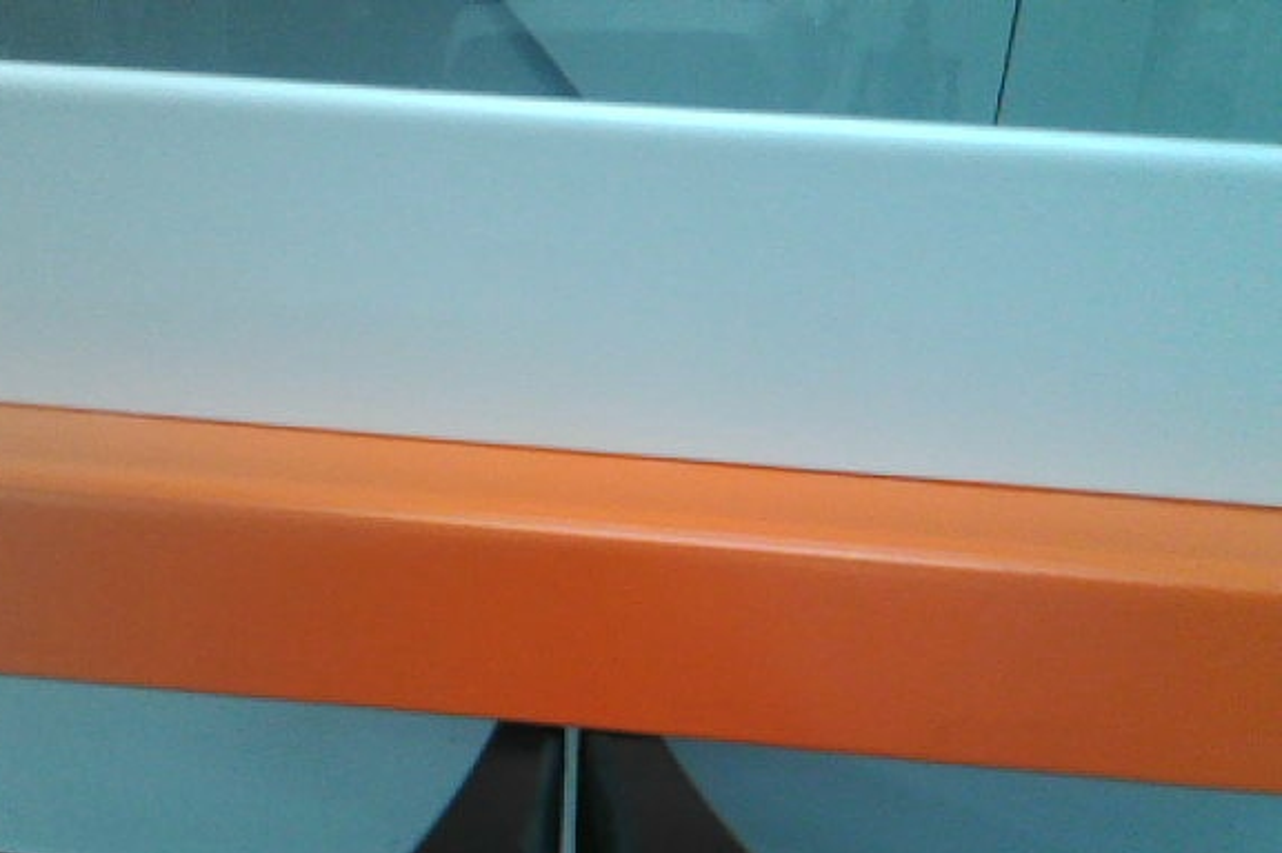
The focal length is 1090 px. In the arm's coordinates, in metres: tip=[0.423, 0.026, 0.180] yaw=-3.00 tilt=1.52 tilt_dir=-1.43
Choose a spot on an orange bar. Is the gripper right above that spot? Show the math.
Orange bar: pixel (572, 603)
Where the gripper would land: (577, 773)
Gap right in the picture ≈ -0.001 m
Gap up in the picture ≈ -0.010 m, after correcting for the viewing angle (in raw pixels, the point is above the landing spot)
Picture right, in the arm's axes = (cos(yaw), sin(yaw)) = (cos(-3.00), sin(-3.00)) = (-0.990, -0.141)
Picture up, in the arm's axes = (-sin(yaw), cos(yaw)) = (0.141, -0.990)
Move = gap right × picture right + gap up × picture up = -0.001 × (-0.990, -0.141) + (-0.010) × (0.141, -0.990) = (0.000, 0.010) m
New position = tip + move = (0.423, 0.026) + (0.000, 0.010) = (0.423, 0.036) m
Length of the move = √(0.000² + 0.010²) = 0.010 m
Lined up (within 0.02 m)? 0.010 < 0.02, so yes
